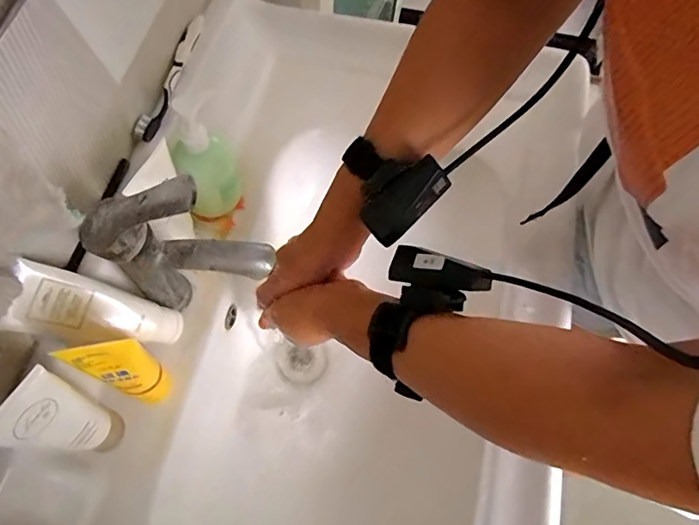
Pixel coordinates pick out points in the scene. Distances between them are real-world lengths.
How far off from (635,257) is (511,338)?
0.155m

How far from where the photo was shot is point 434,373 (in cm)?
31.7

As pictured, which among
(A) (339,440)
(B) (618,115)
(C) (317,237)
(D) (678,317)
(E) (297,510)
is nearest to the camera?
(B) (618,115)

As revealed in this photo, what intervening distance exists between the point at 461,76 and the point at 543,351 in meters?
0.199

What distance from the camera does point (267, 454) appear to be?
527mm

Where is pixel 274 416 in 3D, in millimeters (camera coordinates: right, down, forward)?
(-88, 180, 553)

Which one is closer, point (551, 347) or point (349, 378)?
point (551, 347)

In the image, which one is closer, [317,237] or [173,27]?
[317,237]

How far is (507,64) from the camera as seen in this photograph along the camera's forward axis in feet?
1.182

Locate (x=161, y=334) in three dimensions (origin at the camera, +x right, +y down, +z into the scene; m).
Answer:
(-0.181, 0.069, 0.443)

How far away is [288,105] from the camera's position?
1.993 ft

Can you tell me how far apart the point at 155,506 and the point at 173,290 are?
0.678 feet

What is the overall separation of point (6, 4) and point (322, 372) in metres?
0.484

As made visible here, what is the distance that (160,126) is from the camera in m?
0.500

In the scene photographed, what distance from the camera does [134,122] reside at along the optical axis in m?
0.484

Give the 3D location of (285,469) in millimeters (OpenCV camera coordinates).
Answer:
(-72, 227, 523)

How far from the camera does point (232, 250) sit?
0.389 m

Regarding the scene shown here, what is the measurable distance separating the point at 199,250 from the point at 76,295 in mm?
112

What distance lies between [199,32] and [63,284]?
1.136 ft

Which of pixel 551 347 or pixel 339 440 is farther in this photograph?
pixel 339 440

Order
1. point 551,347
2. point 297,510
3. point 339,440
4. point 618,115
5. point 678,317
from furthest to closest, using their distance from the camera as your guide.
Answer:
point 339,440 → point 297,510 → point 678,317 → point 551,347 → point 618,115

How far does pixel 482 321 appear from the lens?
0.321m

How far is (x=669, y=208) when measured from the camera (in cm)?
22.9
